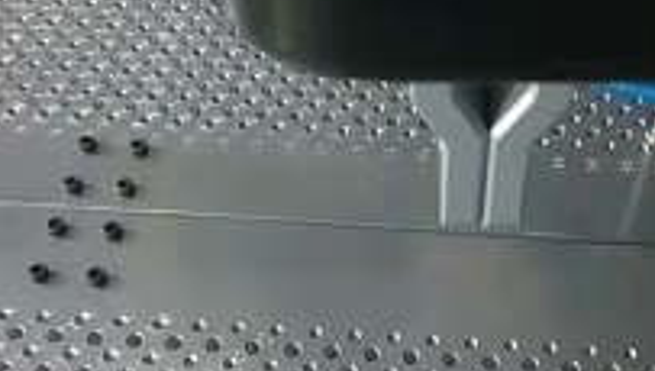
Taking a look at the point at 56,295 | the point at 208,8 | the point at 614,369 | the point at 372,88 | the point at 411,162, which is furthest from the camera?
the point at 208,8

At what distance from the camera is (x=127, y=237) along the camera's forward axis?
0.548 metres

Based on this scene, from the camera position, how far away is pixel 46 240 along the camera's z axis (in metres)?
0.549

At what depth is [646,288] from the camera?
51.1 centimetres

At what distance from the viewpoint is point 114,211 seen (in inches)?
22.04

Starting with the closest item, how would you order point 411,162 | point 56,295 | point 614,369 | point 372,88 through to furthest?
point 614,369
point 56,295
point 411,162
point 372,88

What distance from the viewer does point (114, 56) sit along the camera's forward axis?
2.096ft

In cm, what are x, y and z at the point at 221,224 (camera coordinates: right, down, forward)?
(-5.9, 2.1, 55.0)

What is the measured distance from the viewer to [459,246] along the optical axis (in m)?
0.533

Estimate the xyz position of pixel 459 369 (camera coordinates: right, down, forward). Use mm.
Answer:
(66, 92, 488)

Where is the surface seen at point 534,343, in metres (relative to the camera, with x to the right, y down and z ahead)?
(0.105, 0.081, 0.494)

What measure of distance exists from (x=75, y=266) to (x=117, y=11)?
0.205m

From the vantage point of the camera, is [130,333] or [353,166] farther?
[353,166]

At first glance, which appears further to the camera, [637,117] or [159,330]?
[637,117]

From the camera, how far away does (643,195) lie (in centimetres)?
55.0

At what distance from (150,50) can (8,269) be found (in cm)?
17.6

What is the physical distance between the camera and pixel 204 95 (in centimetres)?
61.5

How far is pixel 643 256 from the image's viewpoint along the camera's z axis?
52.4cm

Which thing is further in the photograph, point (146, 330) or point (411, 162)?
point (411, 162)

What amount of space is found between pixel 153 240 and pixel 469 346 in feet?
0.597

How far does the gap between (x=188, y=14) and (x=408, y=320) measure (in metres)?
0.276

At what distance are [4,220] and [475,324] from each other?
10.43 inches

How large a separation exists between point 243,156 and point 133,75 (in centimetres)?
10.0
